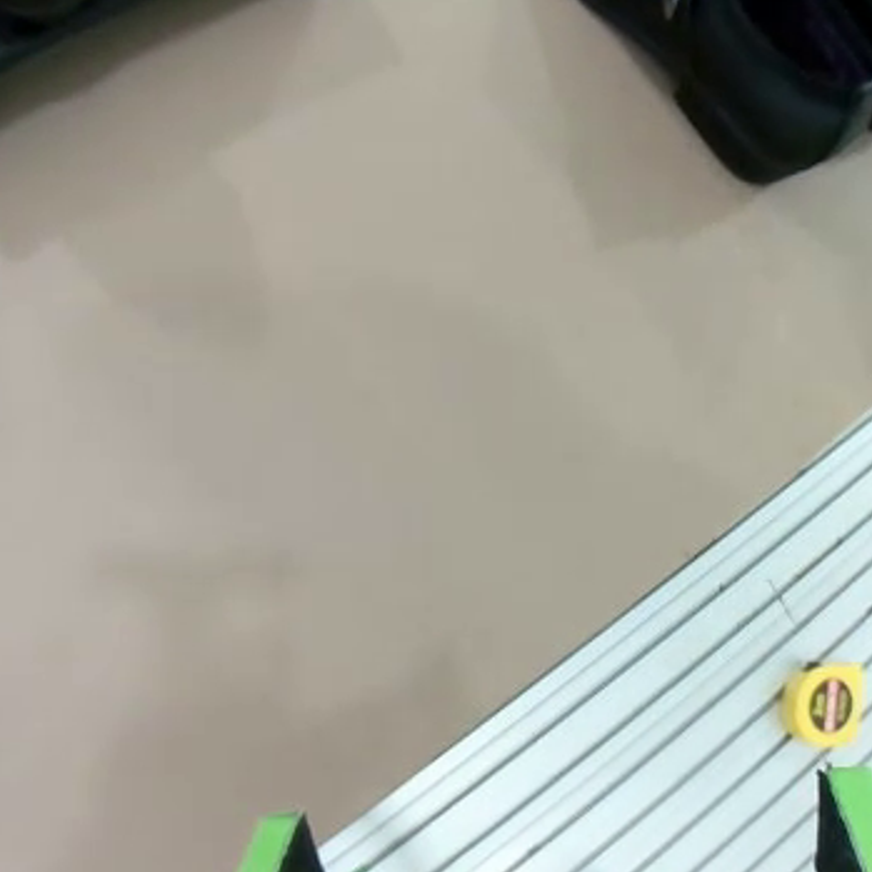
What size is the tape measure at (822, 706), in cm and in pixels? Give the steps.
Physical size ≈ 5.9 cm
Opposite edges: (822, 665), (822, 748)
Size in pixels = 748 - 665 = 83 px
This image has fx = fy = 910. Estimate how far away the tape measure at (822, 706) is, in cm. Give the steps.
Depth = focal length · physical size / size in pixels = 910 · 5.9 / 83 = 64.7 cm
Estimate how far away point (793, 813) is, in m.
0.637
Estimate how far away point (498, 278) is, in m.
0.421
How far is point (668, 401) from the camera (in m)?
0.451
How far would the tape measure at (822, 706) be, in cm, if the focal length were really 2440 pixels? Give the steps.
Depth = focal length · physical size / size in pixels = 2440 · 5.9 / 83 = 173.4 cm
